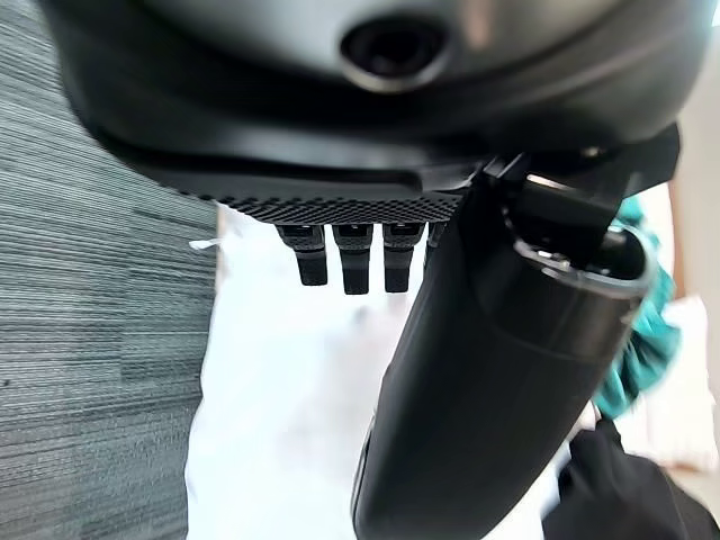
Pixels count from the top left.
Q1. If I'm looking through this camera, how far away is the spot at pixel (135, 389)? (Unit: inches) Format: JSON
A1. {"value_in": 25.9}

Q2. If I'm looking through this camera, how far away is the spot at pixel (368, 486)? (Unit: inches) Format: JSON
A2. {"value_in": 3.3}

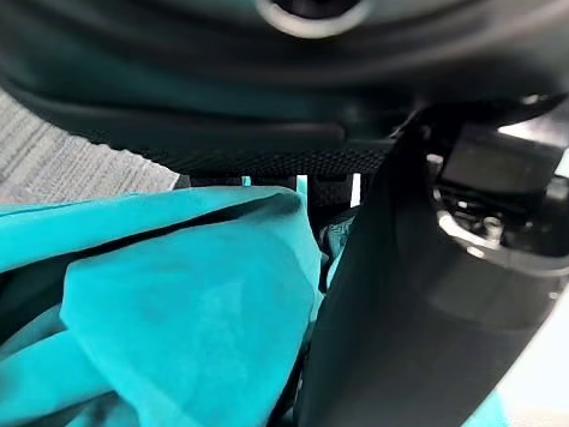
Q3. If I'm looking through this camera, how far away is the spot at pixel (517, 346)? (Unit: inches) Format: JSON
A3. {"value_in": 2.3}

Q4. If I'm looking through this camera, how far away is the spot at pixel (389, 24)? (Unit: inches) Format: JSON
A4. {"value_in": 2.0}

